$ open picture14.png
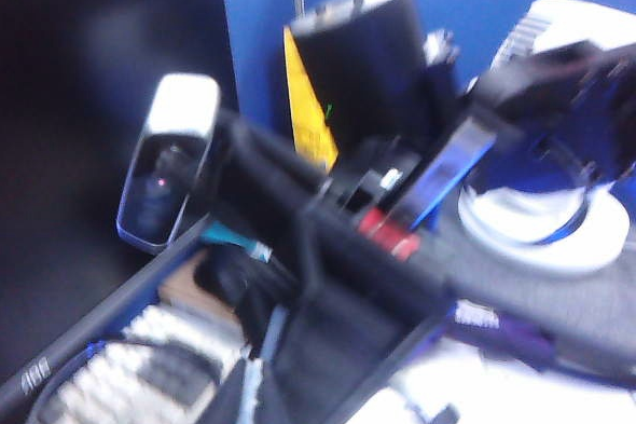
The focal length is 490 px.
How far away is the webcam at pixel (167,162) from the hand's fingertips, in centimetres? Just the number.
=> 10
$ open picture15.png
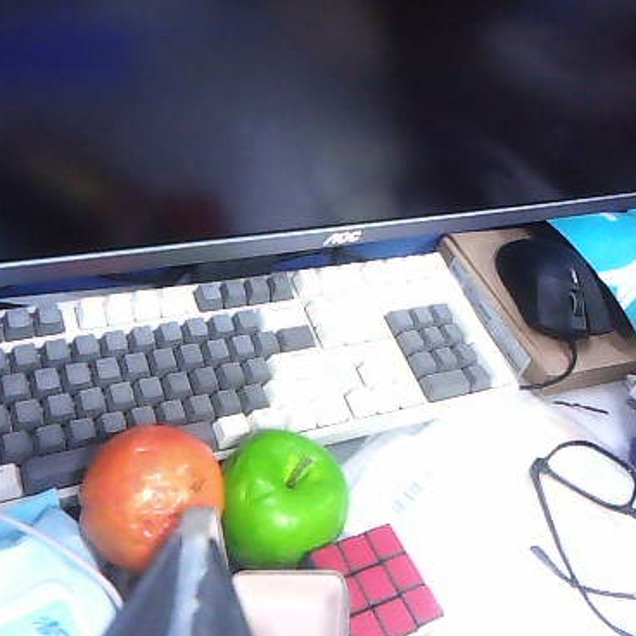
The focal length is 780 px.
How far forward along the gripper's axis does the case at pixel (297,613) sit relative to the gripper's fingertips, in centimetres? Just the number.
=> 18
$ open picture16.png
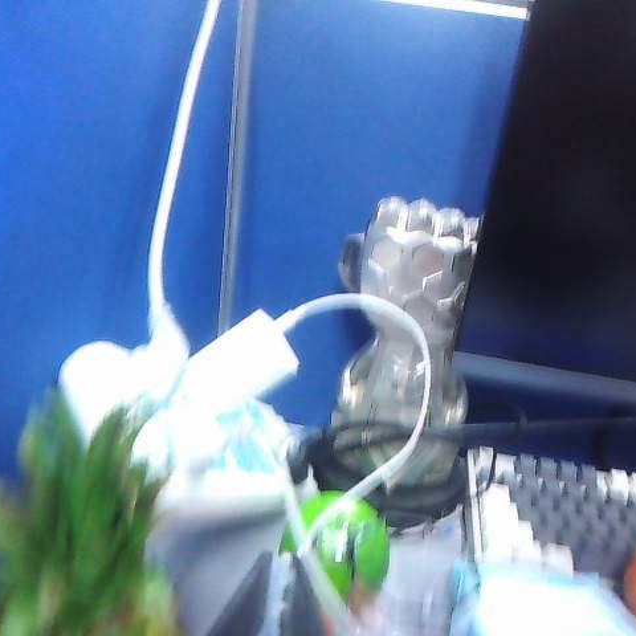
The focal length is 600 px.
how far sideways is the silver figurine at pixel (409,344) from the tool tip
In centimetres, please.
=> right 7
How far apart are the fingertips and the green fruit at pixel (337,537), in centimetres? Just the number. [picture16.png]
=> 35
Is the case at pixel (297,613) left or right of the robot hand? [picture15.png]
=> right
